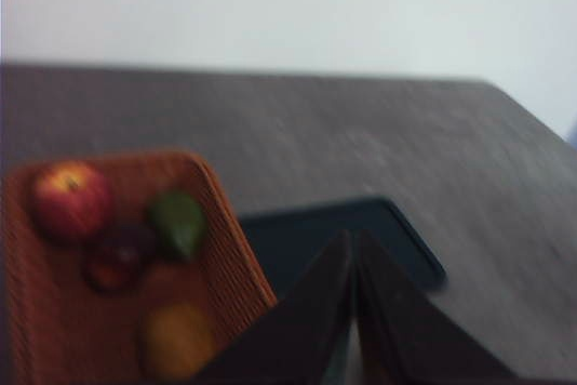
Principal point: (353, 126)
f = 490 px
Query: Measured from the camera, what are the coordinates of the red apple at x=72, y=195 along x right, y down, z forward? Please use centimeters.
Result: (-25.5, 6.3, 44.7)
